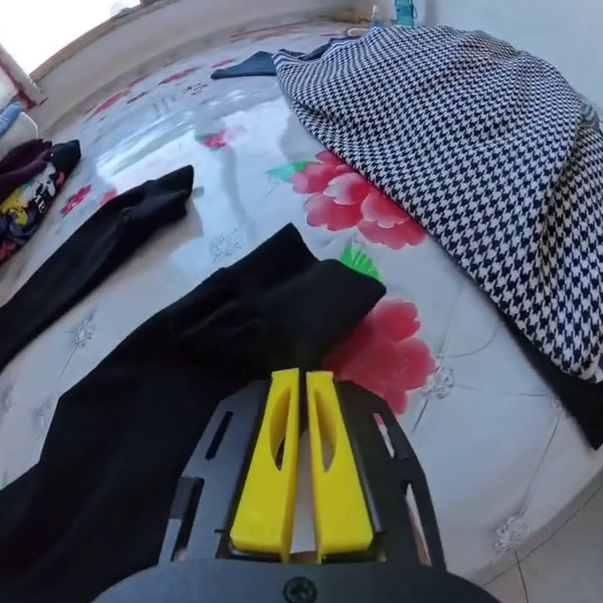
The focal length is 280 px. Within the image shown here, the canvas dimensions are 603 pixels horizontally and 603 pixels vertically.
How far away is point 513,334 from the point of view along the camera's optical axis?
184 millimetres

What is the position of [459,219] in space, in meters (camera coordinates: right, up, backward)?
(0.131, 0.074, -0.213)

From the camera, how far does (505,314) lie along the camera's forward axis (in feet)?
0.628

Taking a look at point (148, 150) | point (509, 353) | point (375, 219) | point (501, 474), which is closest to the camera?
point (501, 474)

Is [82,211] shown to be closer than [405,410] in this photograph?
No

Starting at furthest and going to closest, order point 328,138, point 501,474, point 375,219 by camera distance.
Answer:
point 328,138
point 375,219
point 501,474

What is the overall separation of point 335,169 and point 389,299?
176mm

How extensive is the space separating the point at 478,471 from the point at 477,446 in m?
0.018

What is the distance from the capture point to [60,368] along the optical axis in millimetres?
229

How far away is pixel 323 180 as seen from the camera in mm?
296

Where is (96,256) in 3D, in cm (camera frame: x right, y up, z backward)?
(-24.2, 6.9, -28.3)

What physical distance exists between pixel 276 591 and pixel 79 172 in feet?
2.521

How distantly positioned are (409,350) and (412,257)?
85mm

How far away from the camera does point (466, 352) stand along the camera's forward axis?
0.183 metres

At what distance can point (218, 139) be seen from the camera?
390mm

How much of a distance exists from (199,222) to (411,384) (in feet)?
0.855

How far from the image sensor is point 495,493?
0.129 metres

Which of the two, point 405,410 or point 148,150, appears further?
point 148,150

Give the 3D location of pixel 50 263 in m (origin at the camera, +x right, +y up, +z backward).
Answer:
(-0.357, 0.082, -0.307)

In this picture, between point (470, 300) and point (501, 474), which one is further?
point (470, 300)

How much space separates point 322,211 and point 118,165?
0.429 metres

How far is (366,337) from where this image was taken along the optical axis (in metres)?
0.199

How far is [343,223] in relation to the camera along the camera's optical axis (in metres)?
0.258
